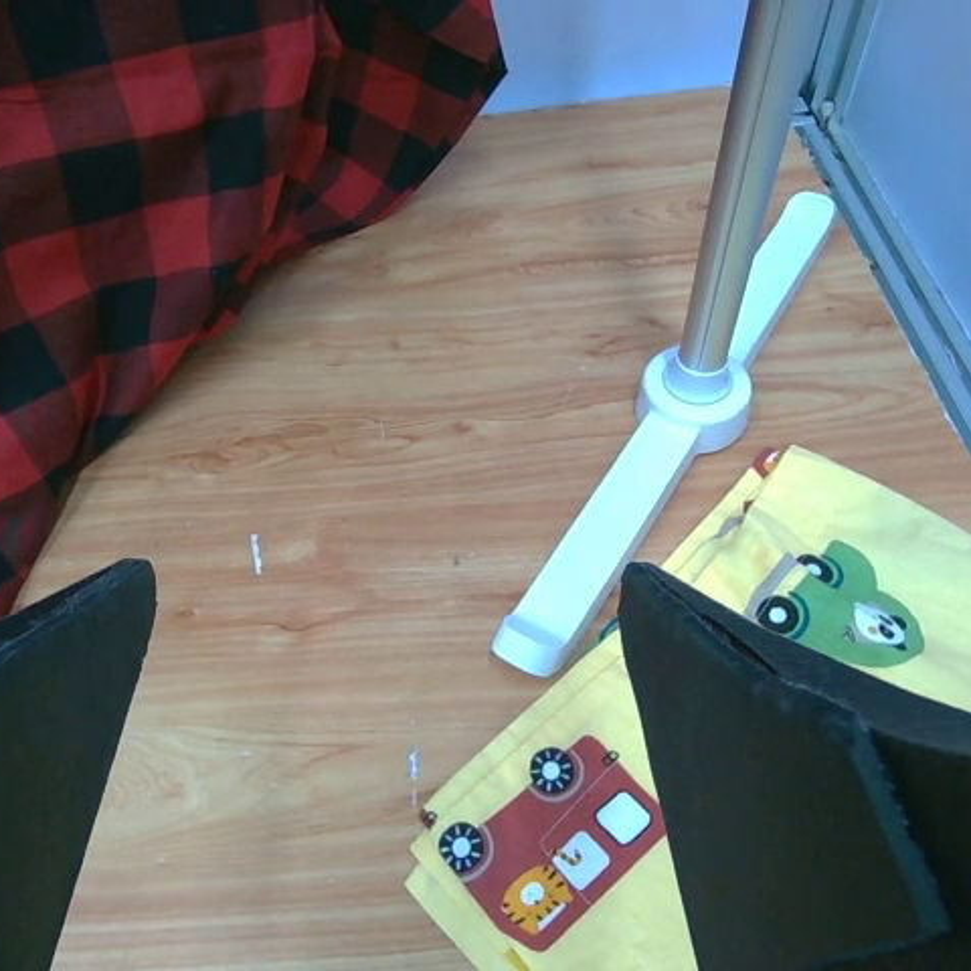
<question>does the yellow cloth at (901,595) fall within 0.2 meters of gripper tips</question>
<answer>no</answer>
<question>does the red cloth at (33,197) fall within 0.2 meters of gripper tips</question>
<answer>no</answer>
